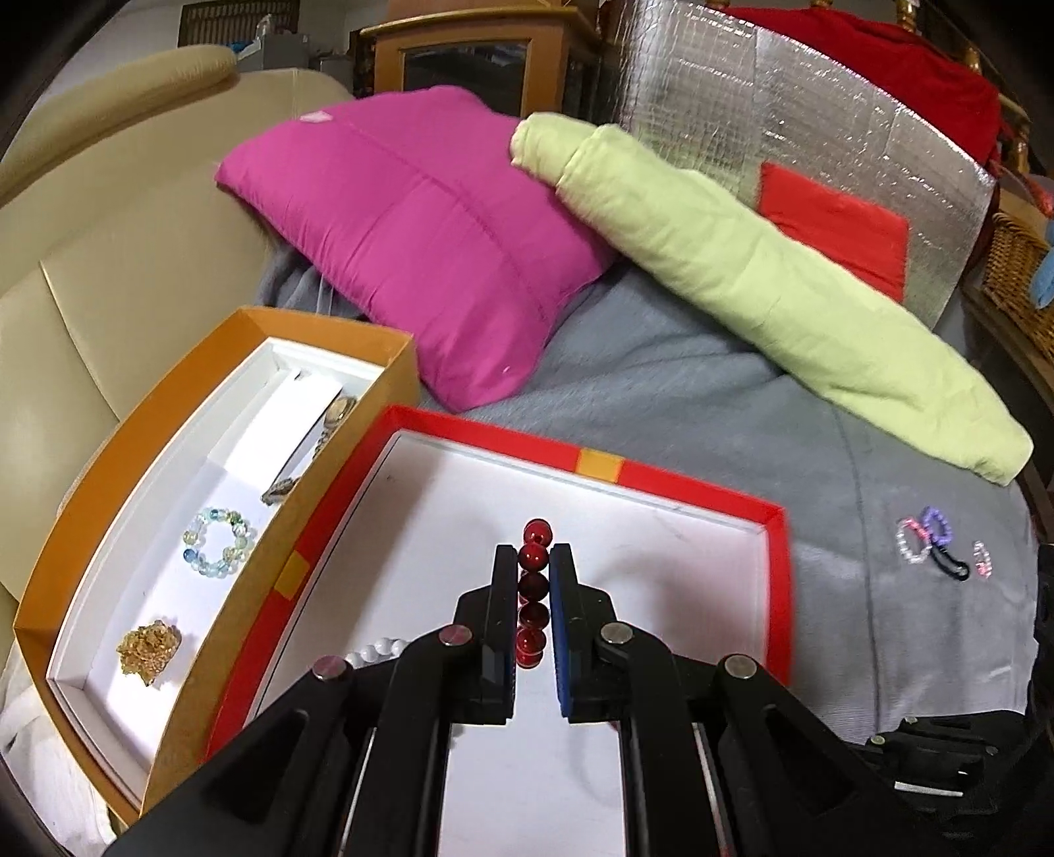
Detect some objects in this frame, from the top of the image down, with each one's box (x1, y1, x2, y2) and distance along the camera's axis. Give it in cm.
magenta pillow: [216, 86, 613, 411], 27.3 cm
red and white box: [208, 406, 792, 857], 23.0 cm
clear blue bead bracelet: [182, 508, 254, 579], 20.0 cm

